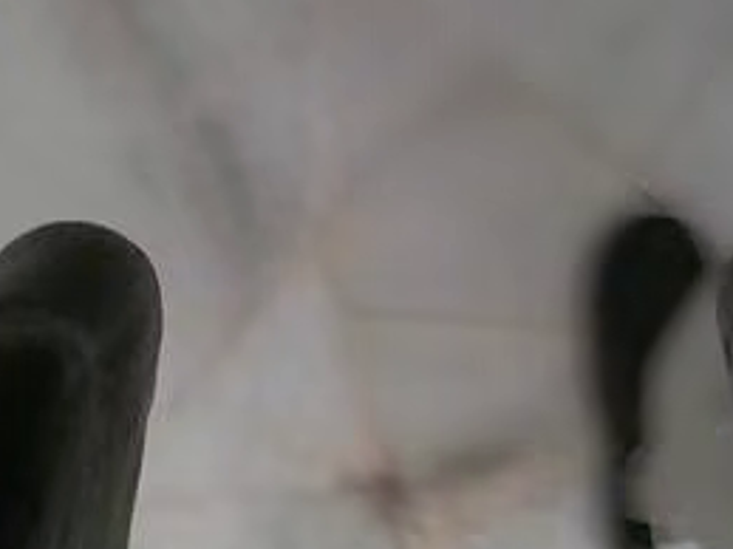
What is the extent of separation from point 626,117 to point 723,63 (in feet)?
0.181

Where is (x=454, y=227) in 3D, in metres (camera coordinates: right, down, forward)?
(0.046, -0.025, 0.609)

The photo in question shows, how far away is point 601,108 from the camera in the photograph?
591 millimetres

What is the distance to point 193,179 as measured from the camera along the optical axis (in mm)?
628

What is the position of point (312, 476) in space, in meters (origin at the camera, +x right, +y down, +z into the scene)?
(-0.029, 0.110, 0.636)

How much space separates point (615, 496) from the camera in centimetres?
61.4

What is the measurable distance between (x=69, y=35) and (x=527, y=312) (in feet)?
0.961

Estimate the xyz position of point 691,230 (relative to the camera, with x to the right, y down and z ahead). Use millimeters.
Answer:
(168, -23, 593)

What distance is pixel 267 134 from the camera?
0.619 meters

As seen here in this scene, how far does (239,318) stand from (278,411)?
0.056m

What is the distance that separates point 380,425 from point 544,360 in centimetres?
9.5

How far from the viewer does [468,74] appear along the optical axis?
599 mm

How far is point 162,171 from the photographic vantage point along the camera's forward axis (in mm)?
630

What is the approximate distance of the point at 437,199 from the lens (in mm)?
609

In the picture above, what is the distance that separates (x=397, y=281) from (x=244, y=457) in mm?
130

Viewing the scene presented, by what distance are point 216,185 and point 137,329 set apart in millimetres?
542

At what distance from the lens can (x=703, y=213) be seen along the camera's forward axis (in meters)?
0.592

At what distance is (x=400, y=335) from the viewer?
0.621m
